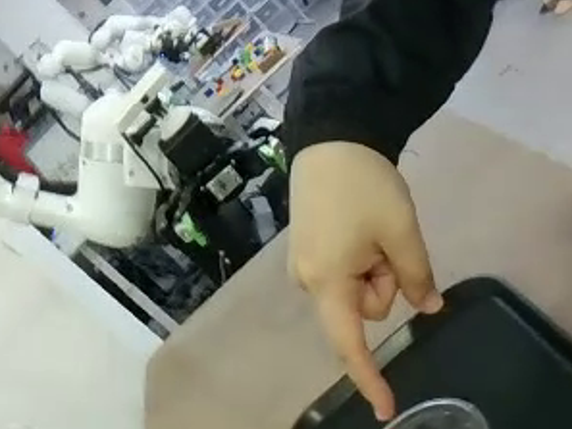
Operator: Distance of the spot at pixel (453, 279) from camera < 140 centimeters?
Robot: yes
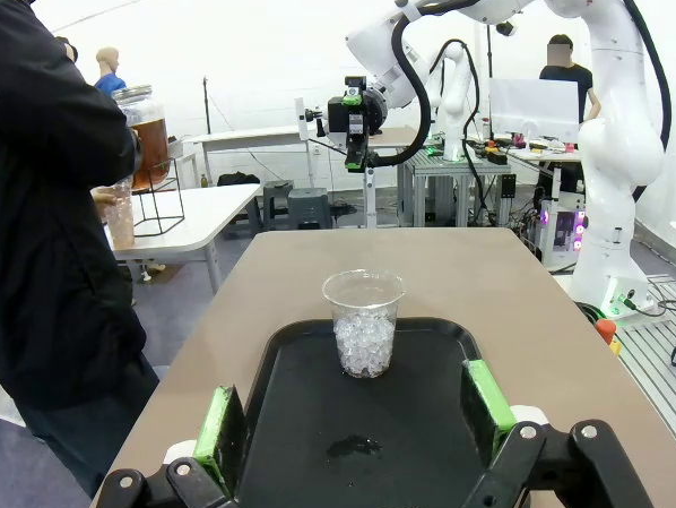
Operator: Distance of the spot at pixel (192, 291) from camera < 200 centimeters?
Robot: no
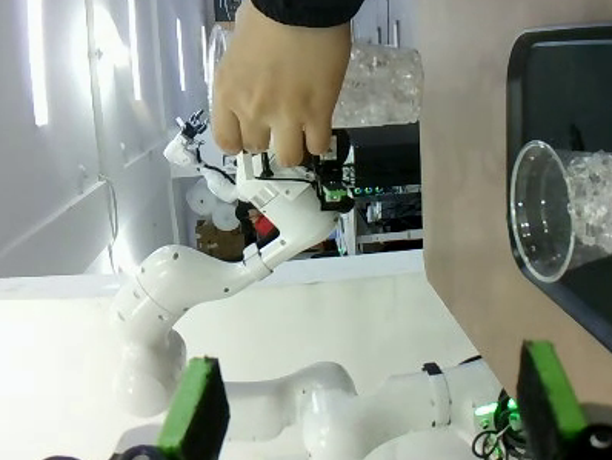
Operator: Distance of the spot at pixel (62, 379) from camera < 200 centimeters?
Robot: yes
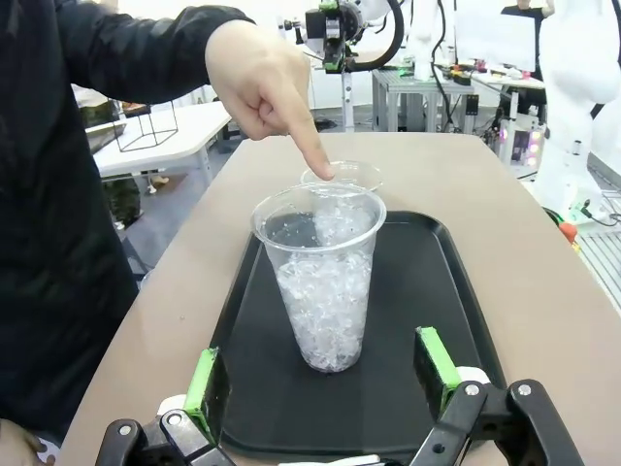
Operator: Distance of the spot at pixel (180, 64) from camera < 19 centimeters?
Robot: no
